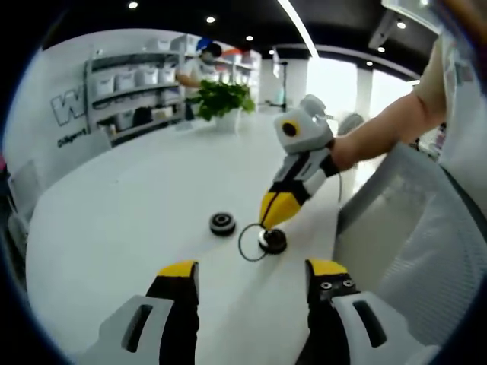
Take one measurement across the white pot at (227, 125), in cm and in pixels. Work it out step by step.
Physical span ≈ 13.9 cm
Edges: (214, 120), (239, 120)
Apparent span = 239 - 214 = 25 px
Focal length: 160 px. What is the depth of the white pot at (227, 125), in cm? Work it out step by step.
Depth = focal length * physical span / apparent span = 160 * 13.9 / 25 = 89.0 cm
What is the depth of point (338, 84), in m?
3.614
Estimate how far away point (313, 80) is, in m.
3.900
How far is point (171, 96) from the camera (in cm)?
228.8
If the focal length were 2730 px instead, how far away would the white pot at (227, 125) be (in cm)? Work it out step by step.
Depth = focal length * physical span / apparent span = 2730 * 13.9 / 25 = 1517.9 cm
